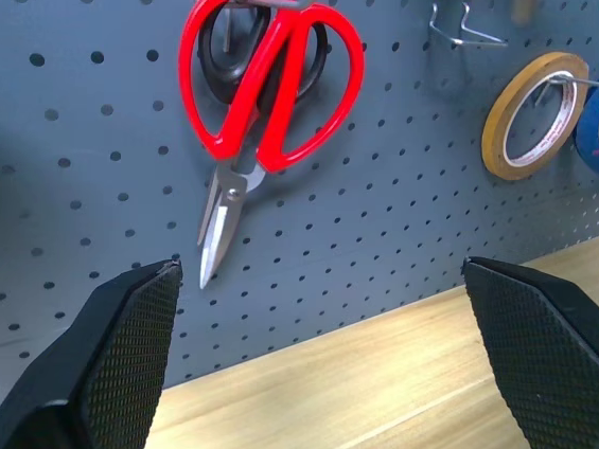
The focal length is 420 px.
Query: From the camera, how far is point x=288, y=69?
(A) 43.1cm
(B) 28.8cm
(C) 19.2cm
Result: C
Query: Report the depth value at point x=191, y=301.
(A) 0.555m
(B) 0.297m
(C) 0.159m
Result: B
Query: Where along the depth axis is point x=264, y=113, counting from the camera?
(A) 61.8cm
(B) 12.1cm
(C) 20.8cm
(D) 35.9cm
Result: C
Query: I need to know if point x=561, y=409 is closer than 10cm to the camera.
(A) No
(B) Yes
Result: B
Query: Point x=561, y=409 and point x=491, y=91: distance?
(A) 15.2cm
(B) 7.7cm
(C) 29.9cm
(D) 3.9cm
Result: C
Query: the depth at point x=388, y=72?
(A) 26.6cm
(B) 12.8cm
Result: A
